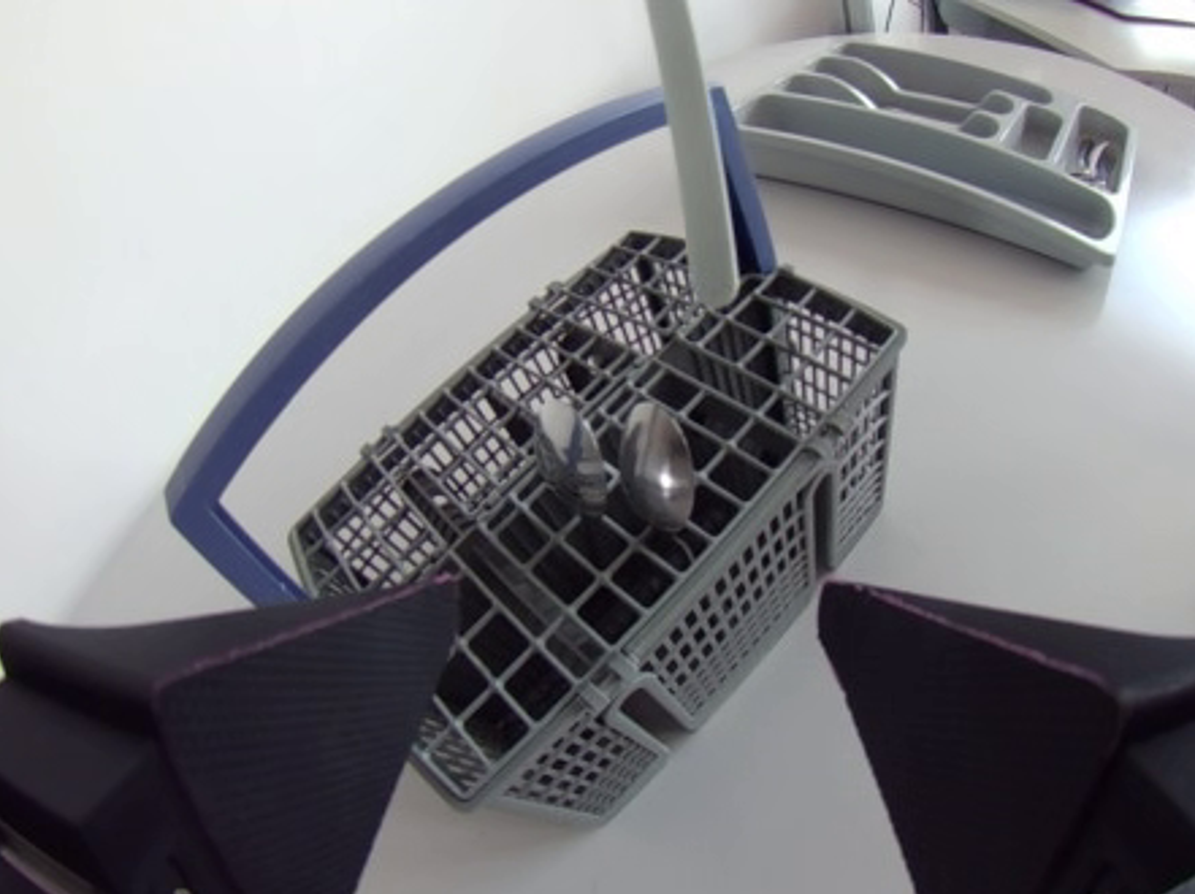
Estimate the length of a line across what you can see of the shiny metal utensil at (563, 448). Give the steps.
Physical span ≈ 4.0 cm
Edges: (542, 405), (598, 517)
Span in the image = sqrt((598 - 542)^2 + (517 - 405)^2) = 125 px
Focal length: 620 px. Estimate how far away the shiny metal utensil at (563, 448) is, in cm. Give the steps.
Distance = focal length * physical span / span in the image = 620 * 4.0 / 125 = 19.8 cm
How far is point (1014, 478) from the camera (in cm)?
28.1
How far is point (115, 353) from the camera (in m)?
0.425
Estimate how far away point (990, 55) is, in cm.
62.5
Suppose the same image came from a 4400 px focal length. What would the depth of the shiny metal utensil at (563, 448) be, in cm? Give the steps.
Distance = focal length * physical span / span in the image = 4400 * 4.0 / 125 = 140.8 cm
